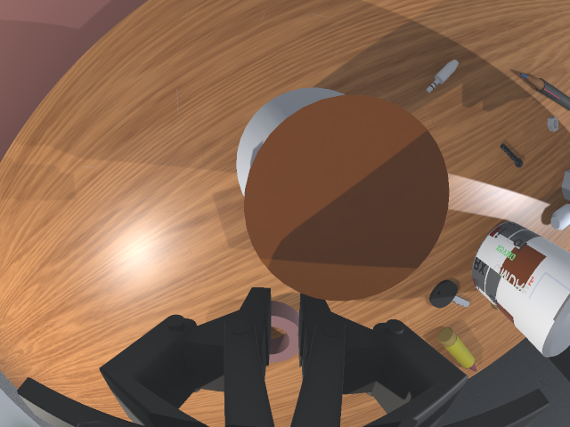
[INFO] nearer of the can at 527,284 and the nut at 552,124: the can
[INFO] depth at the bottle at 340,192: 1.4 in
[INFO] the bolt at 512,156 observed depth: 6.6 in
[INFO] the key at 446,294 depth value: 8.2 in
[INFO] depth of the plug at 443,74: 5.9 in
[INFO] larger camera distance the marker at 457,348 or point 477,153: the marker at 457,348
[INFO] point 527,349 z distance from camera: 34.6 in
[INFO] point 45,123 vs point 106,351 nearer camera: point 45,123
